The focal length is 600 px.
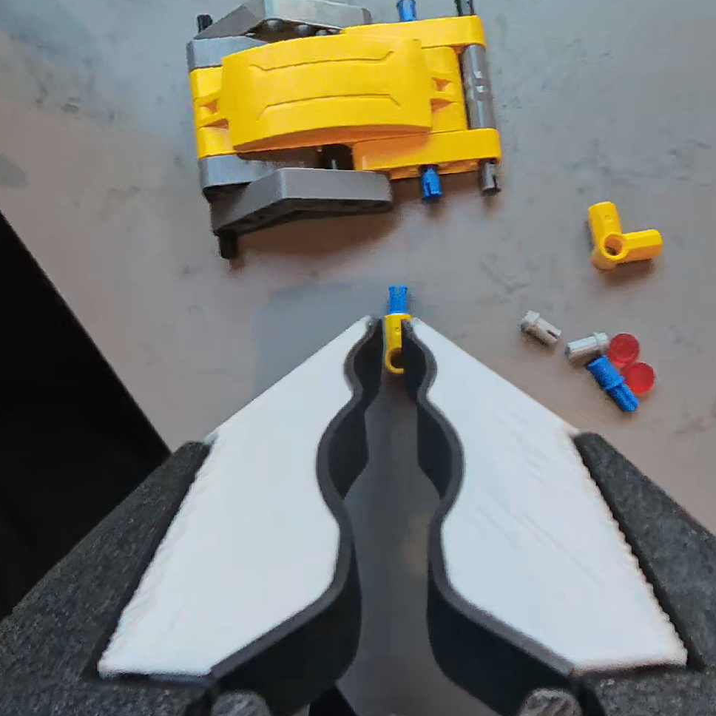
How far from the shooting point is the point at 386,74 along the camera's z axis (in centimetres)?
15.4

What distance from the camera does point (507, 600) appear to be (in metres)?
0.068

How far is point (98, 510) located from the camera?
0.921ft

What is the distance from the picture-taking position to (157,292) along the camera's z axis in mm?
173

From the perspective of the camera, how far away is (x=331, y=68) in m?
0.153

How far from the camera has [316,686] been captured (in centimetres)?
7.1

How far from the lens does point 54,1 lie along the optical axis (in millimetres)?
189

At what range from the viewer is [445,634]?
7.2 cm

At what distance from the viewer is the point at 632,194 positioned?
158mm
